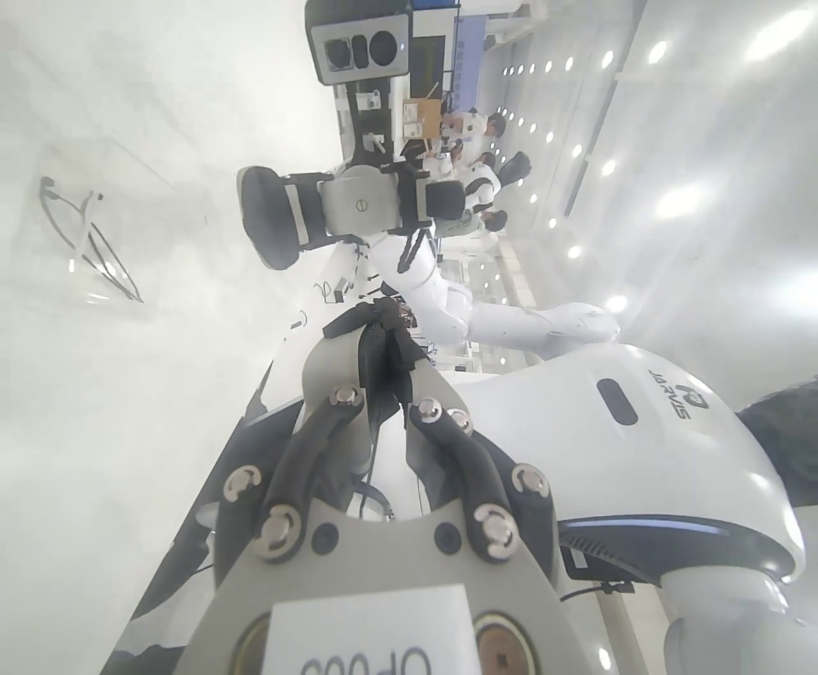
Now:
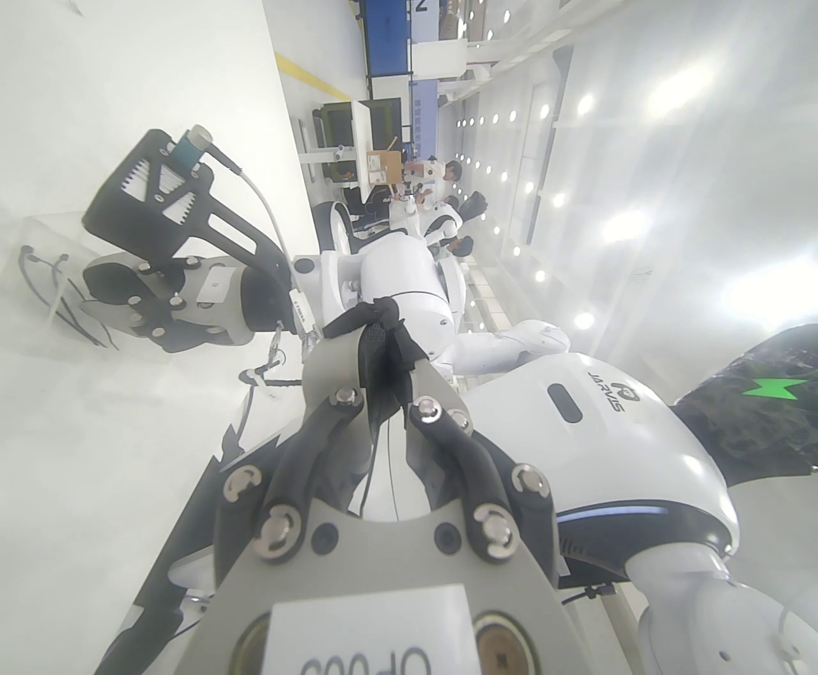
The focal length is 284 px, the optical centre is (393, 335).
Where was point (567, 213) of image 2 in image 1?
[616, 183]
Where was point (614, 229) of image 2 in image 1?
[666, 206]
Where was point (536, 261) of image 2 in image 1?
[572, 236]
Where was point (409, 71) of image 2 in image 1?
[456, 5]
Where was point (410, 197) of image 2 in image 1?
[446, 154]
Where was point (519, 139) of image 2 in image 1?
[573, 93]
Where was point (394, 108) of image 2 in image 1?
[437, 48]
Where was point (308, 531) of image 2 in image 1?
on the gripper
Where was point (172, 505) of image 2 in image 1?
[201, 469]
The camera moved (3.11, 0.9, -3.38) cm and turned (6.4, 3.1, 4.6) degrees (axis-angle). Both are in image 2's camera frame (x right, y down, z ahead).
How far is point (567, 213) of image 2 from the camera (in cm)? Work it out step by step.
Match in image 1: (616, 183)
Lens distortion: small
Corrected for the turn = (616, 183) rotated by (-6.4, -3.1, -4.6) degrees = (571, 211)
Disparity in x = 571 - 567 = 4 px, too small to triangulate
Depth ≈ 479.4 cm
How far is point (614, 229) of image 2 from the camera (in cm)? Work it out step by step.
Match in image 1: (666, 206)
Lens distortion: small
Corrected for the turn = (666, 206) rotated by (-6.4, -3.1, -4.6) degrees = (618, 229)
Disparity in x = 618 - 614 = 4 px, too small to triangulate
Depth ≈ 406.4 cm
